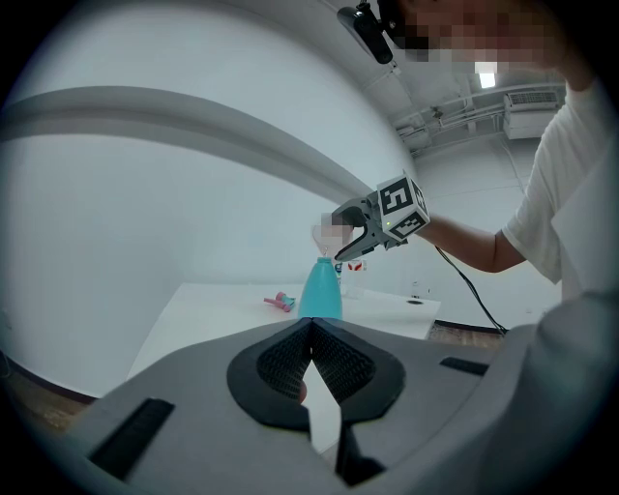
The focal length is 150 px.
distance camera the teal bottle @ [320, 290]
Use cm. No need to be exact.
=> About 24 cm.
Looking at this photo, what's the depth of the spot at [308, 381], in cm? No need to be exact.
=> That's 13 cm.
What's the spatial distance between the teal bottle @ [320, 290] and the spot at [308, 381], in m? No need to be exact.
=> Estimated: 0.13 m.
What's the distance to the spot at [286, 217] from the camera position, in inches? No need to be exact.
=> The camera is 31 in from the spot at [286, 217].
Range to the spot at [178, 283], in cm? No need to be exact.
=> 47 cm, roughly.
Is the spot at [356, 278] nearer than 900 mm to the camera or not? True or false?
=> true
